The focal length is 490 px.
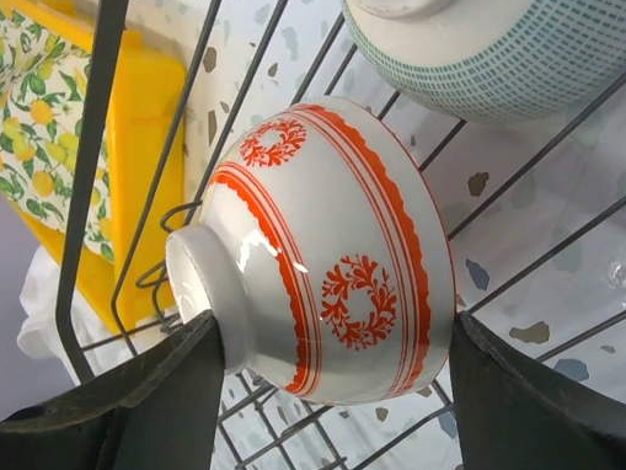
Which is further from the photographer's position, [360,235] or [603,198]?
[603,198]

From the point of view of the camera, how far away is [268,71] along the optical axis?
0.967 feet

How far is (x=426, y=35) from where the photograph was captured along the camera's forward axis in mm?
139

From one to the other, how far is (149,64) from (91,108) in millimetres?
141

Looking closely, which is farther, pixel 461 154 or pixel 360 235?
pixel 461 154

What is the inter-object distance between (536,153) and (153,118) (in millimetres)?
263

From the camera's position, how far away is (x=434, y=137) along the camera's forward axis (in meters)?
0.22

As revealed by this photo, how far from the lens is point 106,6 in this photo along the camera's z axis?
179mm

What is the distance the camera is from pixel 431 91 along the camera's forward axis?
0.506 ft

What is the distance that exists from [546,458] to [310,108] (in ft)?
0.37

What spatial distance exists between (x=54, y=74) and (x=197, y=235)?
0.37 metres

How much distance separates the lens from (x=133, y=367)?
0.317 ft

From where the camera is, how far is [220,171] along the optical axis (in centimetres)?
15.3

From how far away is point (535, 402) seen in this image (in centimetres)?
7.3

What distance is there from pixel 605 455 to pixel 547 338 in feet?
0.55

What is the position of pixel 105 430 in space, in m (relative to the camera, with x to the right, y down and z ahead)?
(-0.029, 0.027, 0.067)

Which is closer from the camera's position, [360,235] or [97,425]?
[97,425]

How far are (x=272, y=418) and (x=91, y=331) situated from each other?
291mm

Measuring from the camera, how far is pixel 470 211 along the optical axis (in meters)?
0.22

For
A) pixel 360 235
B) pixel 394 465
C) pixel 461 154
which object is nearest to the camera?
pixel 360 235

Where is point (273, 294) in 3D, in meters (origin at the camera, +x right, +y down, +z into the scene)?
(-0.011, 0.016, 0.133)

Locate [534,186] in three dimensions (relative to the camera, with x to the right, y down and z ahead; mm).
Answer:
(90, -20, 192)

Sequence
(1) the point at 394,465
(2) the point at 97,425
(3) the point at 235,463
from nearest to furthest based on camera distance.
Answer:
(2) the point at 97,425
(1) the point at 394,465
(3) the point at 235,463
